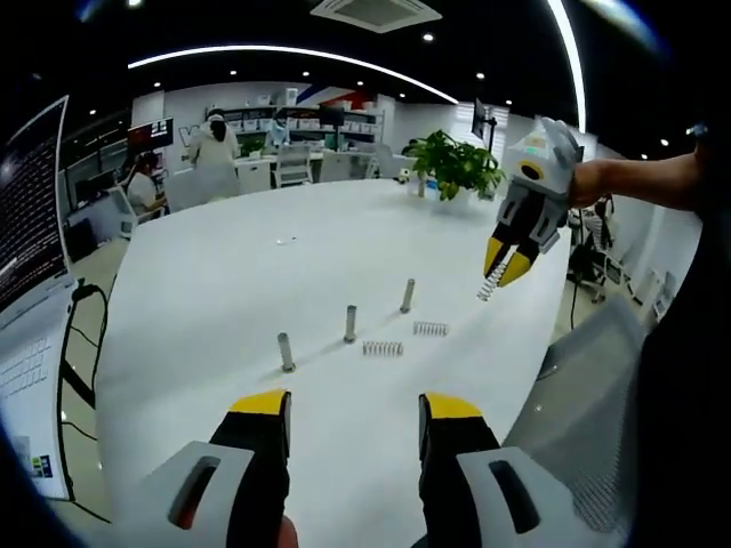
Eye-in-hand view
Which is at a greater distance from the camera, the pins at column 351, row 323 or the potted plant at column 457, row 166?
The potted plant, I'd say.

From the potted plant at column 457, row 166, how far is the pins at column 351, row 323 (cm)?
About 76.1cm apart.

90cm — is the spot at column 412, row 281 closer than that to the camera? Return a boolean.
true

